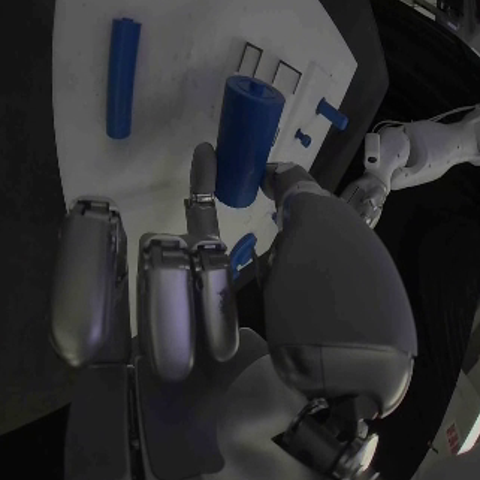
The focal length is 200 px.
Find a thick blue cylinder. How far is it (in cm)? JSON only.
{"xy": [126, 35], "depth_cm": 7.1}
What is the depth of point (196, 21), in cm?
10.0
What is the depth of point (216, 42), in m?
0.117
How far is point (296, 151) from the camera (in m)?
0.280
